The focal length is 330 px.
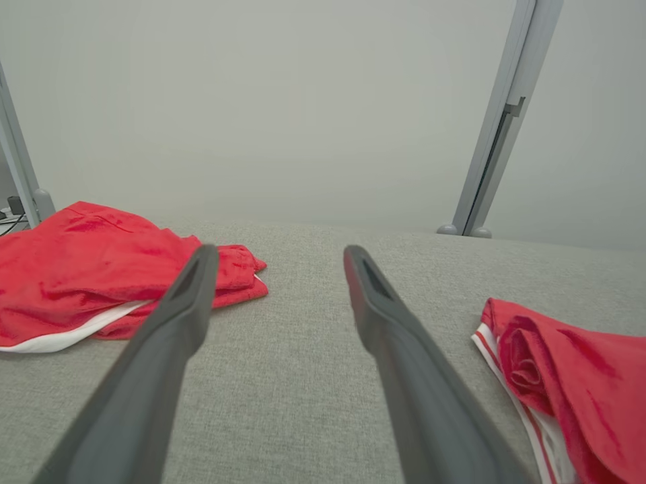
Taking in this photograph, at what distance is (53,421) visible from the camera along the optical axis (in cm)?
17.9

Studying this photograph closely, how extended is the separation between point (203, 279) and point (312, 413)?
151 mm

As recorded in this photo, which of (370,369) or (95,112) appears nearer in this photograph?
(370,369)

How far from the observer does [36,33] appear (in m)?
0.558

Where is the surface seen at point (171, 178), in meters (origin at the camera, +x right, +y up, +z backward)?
(-0.339, 0.142, -0.705)

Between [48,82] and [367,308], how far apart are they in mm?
854

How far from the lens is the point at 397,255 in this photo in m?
0.369

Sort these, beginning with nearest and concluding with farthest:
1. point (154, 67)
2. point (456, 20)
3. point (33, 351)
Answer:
point (33, 351)
point (456, 20)
point (154, 67)

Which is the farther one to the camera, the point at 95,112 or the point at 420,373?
the point at 95,112

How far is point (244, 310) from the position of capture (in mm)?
268

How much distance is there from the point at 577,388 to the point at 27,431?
0.312m

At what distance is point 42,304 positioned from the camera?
21.4 cm

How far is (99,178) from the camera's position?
2.345ft

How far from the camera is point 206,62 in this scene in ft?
1.911

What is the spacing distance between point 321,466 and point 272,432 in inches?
1.27

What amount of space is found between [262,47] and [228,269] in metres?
0.477

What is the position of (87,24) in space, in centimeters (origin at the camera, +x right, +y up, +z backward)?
(-44.0, 41.1, -55.1)

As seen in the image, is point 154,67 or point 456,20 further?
point 154,67

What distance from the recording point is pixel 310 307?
0.913ft

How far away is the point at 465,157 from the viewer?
0.654 metres

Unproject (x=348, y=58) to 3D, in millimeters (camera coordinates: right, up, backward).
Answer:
(46, 323, -573)

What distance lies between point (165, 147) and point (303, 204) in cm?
32.2

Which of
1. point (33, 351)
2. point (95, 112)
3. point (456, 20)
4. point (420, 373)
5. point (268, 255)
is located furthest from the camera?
point (95, 112)
